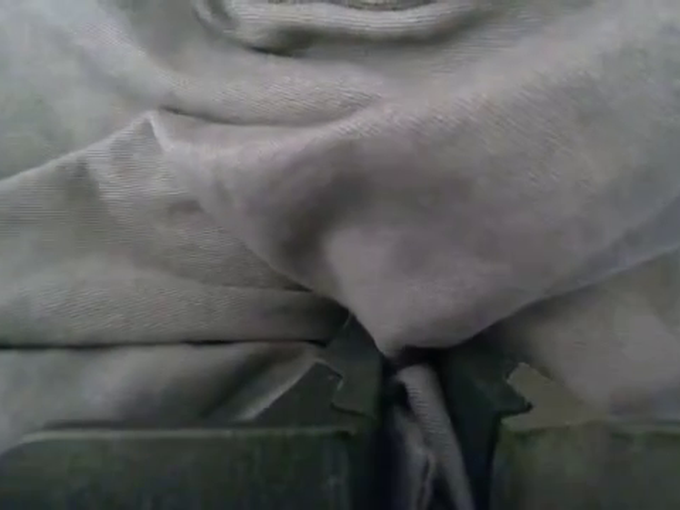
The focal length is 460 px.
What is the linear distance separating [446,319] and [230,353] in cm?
4.7

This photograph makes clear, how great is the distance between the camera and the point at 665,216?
7.8 cm

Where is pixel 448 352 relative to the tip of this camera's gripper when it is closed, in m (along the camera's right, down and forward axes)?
(0.004, -0.001, -0.029)

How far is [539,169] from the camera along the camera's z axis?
0.240 feet

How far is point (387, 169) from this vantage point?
0.252 feet

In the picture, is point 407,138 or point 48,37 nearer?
point 407,138

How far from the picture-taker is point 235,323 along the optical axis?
0.097 meters

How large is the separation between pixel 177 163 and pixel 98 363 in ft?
0.155

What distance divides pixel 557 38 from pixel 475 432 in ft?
0.218

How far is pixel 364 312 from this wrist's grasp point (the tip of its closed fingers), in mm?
28

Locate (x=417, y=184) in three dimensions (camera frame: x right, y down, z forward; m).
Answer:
(0.013, -0.012, 0.077)

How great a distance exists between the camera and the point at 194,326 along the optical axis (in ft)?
0.317

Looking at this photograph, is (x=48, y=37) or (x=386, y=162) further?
(x=48, y=37)

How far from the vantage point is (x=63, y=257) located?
0.099 metres

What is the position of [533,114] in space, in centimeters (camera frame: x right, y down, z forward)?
(3.1, -2.2, 7.1)

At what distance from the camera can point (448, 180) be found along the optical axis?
76 millimetres

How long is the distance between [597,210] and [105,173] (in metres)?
0.093

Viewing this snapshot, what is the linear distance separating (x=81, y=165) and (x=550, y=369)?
0.103m

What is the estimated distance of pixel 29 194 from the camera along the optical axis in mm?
97

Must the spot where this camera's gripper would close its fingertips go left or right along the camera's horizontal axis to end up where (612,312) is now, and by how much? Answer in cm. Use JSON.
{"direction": "right", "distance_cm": 4.0}

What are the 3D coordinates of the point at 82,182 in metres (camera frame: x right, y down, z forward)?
(-0.053, -0.015, 0.096)

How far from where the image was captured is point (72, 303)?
0.097 meters

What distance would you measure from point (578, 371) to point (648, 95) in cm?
5.2
